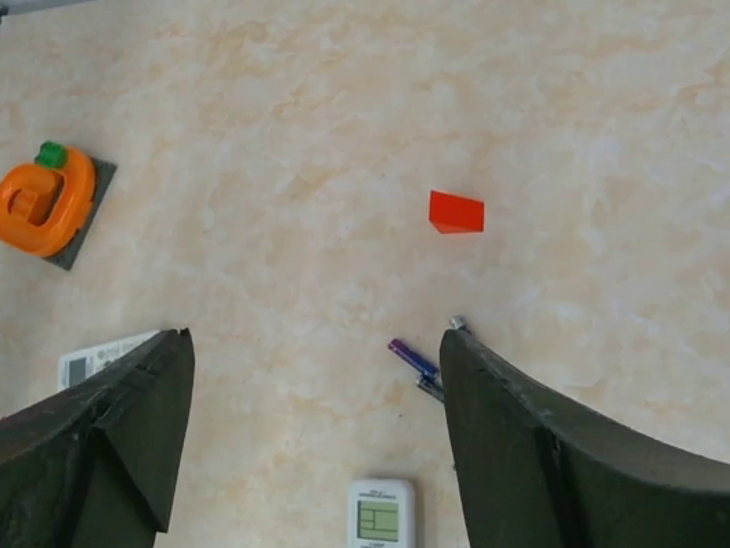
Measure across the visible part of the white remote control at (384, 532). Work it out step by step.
Real size ≈ 4.9 cm
Opposite edges: (349, 532), (415, 532)
Size in the image = 415 − 349 = 66 px
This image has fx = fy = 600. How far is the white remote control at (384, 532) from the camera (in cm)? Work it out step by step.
Distance = focal length × real size / size in the image = 600 × 4.9 / 66 = 44.5 cm
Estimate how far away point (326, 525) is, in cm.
46.1
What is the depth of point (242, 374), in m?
0.53
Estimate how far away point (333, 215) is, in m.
0.53
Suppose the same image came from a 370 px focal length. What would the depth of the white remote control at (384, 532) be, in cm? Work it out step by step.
Distance = focal length × real size / size in the image = 370 × 4.9 / 66 = 27.5 cm
